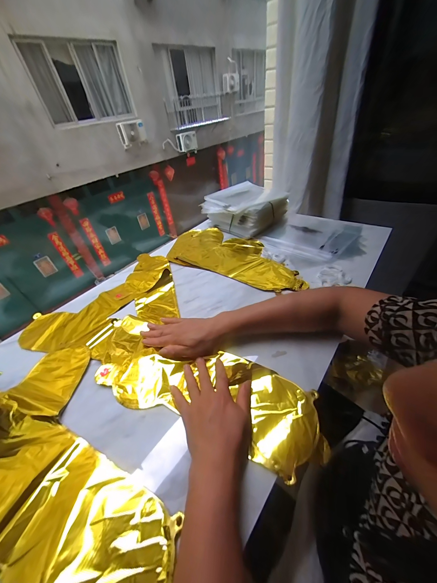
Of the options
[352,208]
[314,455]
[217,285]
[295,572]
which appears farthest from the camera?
[352,208]

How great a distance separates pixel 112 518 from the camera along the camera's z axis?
0.826 ft

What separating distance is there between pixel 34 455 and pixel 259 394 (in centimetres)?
33.5

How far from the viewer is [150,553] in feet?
0.745

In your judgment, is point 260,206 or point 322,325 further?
point 260,206

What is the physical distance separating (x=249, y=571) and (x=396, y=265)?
1.453 metres

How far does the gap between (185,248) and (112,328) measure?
1.130ft

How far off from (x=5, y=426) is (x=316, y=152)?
1317mm

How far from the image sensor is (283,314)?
383 millimetres

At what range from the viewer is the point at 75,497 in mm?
268

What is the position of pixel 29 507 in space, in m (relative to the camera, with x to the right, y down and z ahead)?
(-0.231, 0.264, 0.264)

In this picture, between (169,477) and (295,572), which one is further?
(295,572)

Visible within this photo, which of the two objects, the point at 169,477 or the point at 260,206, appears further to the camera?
the point at 260,206

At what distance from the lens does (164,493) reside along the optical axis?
26.5 cm

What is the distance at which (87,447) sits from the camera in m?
0.310

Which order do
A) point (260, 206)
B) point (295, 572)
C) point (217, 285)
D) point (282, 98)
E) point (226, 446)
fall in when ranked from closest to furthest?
point (226, 446)
point (295, 572)
point (217, 285)
point (260, 206)
point (282, 98)

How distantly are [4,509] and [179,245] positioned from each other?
0.655m

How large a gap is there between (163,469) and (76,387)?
215 millimetres

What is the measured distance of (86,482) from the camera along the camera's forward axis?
0.278 meters

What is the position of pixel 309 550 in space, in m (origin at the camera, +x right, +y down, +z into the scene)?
(0.138, 0.393, 0.328)

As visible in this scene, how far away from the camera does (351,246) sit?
0.614 meters

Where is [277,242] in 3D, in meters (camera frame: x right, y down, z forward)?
(0.184, -0.152, 0.670)

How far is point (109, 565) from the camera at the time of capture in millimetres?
223
